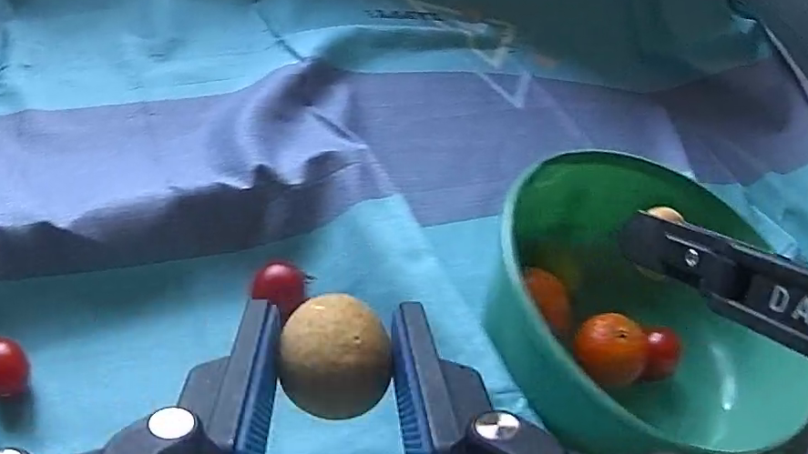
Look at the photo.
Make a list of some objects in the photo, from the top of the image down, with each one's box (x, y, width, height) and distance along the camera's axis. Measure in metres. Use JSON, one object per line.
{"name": "red cherry tomato", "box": [251, 261, 57, 58], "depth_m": 0.271}
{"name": "red cherry tomato", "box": [642, 327, 40, 54], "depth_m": 0.265}

